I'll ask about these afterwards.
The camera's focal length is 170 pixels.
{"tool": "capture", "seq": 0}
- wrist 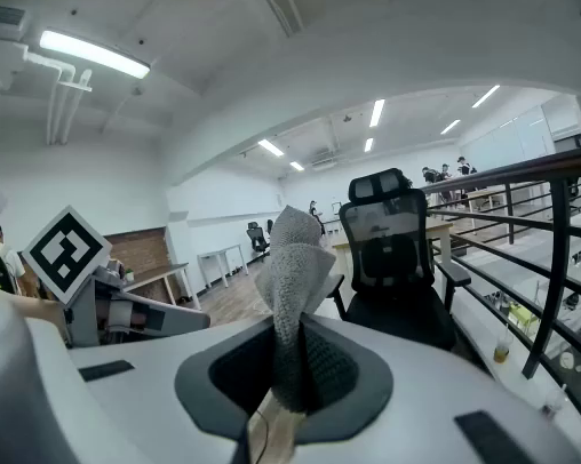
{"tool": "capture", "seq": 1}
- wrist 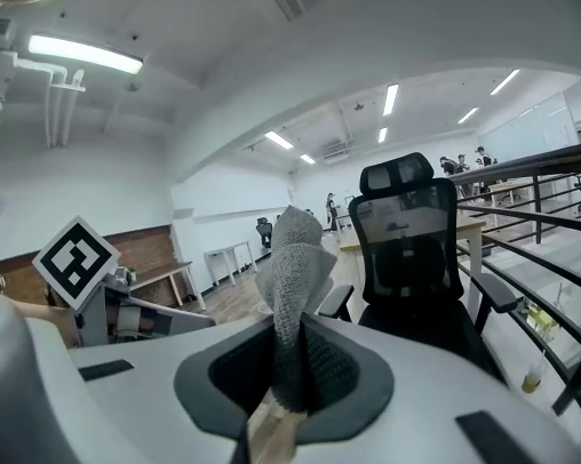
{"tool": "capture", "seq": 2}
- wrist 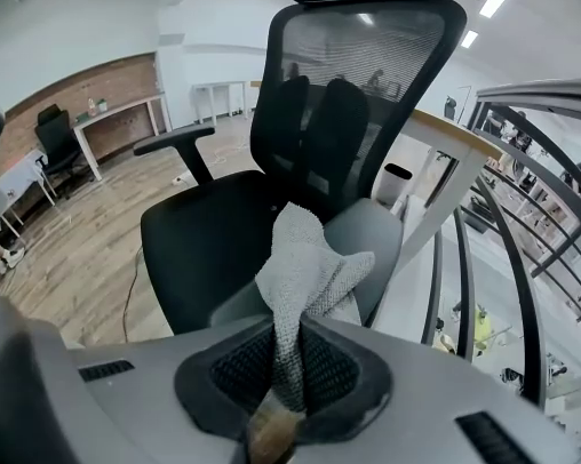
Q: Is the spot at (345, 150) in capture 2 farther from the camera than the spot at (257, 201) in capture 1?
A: no
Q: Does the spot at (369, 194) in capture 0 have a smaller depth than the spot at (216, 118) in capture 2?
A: yes
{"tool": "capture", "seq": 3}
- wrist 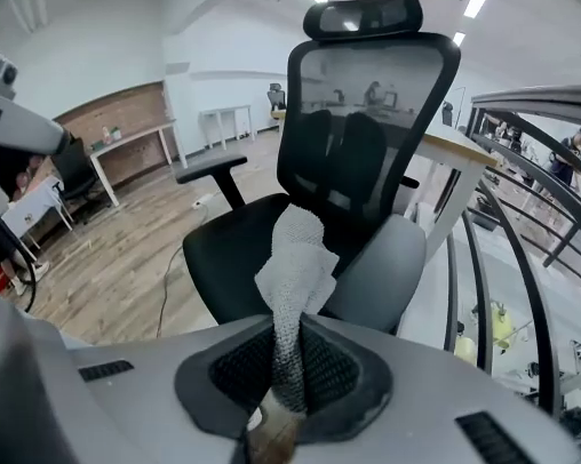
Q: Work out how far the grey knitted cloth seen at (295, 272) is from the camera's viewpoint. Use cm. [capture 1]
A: ~10.6 centimetres
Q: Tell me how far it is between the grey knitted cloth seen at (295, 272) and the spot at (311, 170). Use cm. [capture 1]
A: ~628.6 centimetres
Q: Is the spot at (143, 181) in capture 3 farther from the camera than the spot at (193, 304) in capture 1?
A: no
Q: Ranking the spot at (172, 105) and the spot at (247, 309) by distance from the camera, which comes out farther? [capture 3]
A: the spot at (172, 105)
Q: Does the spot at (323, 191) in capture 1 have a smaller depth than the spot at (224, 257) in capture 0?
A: no
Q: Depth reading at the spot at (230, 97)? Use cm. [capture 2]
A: ~286.6 centimetres
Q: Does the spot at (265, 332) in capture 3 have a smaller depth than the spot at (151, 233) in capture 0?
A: yes
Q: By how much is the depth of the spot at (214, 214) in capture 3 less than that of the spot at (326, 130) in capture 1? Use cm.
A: 321.1 centimetres
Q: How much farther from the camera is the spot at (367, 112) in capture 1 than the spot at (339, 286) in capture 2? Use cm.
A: 371.9 centimetres
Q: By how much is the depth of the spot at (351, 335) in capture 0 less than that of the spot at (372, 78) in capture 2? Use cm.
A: 17.3 centimetres
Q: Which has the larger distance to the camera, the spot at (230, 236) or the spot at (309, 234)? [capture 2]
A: the spot at (230, 236)
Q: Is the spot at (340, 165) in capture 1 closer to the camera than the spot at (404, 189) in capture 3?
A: no
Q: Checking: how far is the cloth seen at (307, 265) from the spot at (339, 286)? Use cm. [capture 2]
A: ~3.3 centimetres
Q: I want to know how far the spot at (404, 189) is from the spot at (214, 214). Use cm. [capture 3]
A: ~153.4 centimetres
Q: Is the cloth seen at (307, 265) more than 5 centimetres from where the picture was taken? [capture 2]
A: yes
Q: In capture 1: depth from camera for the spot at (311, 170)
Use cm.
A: ~594.1 centimetres
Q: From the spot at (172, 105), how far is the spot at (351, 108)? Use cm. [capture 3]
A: ~314.1 centimetres
